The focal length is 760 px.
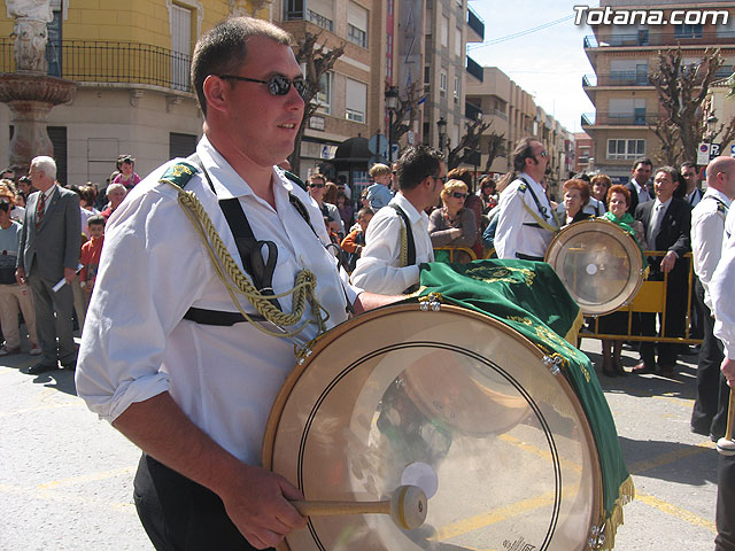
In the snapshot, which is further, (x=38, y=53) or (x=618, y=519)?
(x=38, y=53)

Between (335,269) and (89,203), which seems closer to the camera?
(335,269)

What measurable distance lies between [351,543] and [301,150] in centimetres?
2528

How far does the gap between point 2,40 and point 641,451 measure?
799 inches

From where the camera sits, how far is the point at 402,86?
1419 inches

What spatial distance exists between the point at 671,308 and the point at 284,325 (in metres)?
6.92

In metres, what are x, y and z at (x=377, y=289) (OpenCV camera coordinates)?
(0.05, 0.07, 3.85)

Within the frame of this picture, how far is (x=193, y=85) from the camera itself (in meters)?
1.86

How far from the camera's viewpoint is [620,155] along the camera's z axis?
55.3 meters

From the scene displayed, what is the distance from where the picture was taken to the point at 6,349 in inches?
323

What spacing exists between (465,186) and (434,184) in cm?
317

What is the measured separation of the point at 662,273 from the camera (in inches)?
314

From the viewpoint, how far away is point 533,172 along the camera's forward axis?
634cm

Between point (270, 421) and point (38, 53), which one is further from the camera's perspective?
point (38, 53)

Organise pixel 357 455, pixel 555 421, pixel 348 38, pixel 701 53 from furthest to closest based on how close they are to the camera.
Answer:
1. pixel 701 53
2. pixel 348 38
3. pixel 357 455
4. pixel 555 421

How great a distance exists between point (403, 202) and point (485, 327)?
2818mm

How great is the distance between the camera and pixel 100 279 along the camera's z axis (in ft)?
5.16

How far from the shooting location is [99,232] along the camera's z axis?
8188 millimetres

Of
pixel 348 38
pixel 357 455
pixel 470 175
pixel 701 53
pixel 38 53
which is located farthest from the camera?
pixel 701 53

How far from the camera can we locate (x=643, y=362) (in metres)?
7.78

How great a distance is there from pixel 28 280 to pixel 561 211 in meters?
5.58

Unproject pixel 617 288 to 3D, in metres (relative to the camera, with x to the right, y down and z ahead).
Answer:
(1.97, 0.10, 5.96)

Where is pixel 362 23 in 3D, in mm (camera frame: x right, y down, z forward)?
(-216, -10516, 31594)
